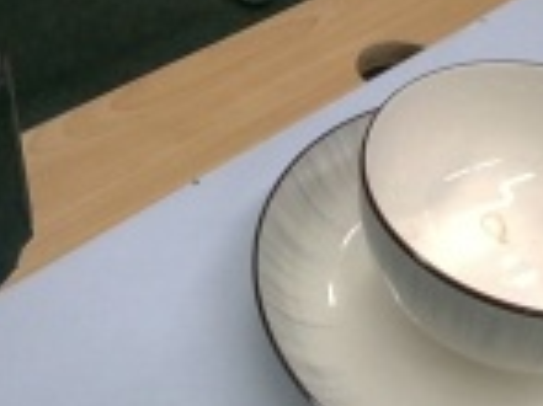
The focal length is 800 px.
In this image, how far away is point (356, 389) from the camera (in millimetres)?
272

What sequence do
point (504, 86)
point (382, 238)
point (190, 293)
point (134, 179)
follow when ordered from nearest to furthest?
point (382, 238), point (504, 86), point (190, 293), point (134, 179)

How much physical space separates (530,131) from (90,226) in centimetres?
19.4

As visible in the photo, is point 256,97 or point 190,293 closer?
point 190,293

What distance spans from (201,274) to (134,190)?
0.077 metres

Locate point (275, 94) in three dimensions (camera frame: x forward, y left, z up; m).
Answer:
(0.430, -0.002, 0.059)

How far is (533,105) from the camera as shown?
291mm

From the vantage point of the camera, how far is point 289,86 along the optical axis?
17.04 inches

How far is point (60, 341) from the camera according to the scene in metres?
0.301

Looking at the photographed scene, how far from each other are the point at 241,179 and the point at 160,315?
0.250ft

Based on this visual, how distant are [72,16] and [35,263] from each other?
4.551 ft

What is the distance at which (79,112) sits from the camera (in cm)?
42.3

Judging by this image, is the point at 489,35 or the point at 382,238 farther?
the point at 489,35

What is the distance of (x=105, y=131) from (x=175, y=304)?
13.2cm

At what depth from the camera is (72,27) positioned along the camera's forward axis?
161.3cm

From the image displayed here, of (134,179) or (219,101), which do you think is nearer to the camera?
(134,179)

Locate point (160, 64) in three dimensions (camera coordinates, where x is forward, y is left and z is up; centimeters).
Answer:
(152.3, 20.8, 26.4)

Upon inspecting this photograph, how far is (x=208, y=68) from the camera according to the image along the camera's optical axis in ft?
1.467

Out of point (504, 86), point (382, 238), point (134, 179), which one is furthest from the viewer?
point (134, 179)

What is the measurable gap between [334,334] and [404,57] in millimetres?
214

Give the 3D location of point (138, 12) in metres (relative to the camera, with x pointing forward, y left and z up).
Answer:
(1.647, 0.272, 0.393)

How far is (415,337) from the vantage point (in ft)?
0.960

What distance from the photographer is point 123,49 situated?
61.32 inches
